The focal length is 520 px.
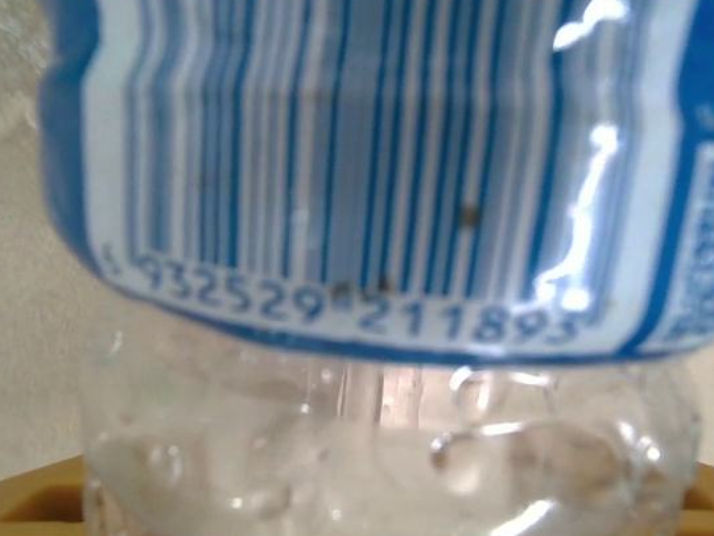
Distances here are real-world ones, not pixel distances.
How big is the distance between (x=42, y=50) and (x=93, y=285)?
4.6 centimetres

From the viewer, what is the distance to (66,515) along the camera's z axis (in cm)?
7.1

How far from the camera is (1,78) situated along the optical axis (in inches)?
3.67

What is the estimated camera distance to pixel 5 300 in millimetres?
103

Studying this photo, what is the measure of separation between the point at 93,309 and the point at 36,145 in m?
0.034

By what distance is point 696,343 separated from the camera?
14.1cm

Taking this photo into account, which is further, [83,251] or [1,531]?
[83,251]

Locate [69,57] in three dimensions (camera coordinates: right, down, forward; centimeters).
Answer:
(-5.5, -4.0, 9.5)

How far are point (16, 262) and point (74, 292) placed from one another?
0.012 m

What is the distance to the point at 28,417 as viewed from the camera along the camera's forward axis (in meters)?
0.111

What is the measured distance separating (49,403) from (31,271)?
0.098 feet

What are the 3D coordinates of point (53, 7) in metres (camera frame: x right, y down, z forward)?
(-0.056, -0.048, 0.092)

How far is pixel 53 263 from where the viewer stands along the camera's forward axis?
0.103 meters

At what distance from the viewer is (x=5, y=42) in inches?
3.61

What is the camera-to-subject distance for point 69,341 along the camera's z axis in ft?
0.354

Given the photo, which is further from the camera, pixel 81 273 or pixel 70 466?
pixel 81 273
